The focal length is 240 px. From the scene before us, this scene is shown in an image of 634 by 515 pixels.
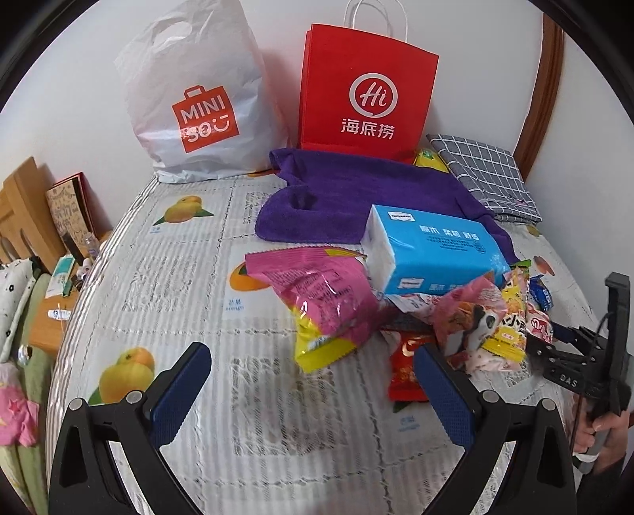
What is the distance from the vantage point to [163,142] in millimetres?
287

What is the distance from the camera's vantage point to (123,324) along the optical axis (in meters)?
0.174

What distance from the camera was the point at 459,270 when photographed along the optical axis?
0.631 feet

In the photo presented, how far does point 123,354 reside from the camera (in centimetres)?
15.5

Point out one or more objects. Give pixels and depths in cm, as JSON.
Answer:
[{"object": "fruit-print tablecloth", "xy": [190, 285], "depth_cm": 21.4}, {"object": "white plastic bag", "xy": [194, 103], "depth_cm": 25.7}, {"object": "purple towel", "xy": [357, 190], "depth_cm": 36.1}, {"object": "blue tissue pack", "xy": [428, 254], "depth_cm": 19.1}, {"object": "grey checked cloth", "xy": [487, 174], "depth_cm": 43.9}, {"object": "red paper bag", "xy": [365, 91], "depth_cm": 30.6}]

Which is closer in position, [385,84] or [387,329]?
[387,329]

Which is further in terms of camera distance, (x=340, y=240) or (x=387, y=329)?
(x=340, y=240)

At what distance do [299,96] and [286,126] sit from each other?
9.5cm

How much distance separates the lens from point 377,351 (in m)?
0.190

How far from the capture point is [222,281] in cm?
22.2

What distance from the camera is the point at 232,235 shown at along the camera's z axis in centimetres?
26.8

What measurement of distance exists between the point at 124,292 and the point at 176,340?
0.094m

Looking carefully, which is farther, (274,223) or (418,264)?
(274,223)

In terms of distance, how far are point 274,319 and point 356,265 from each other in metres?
0.083

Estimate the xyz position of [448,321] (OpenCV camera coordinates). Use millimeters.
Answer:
(93, 32, 146)

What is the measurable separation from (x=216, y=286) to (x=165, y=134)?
27.6cm

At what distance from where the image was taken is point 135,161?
0.410 meters

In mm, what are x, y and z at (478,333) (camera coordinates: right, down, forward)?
(119, 42, 142)
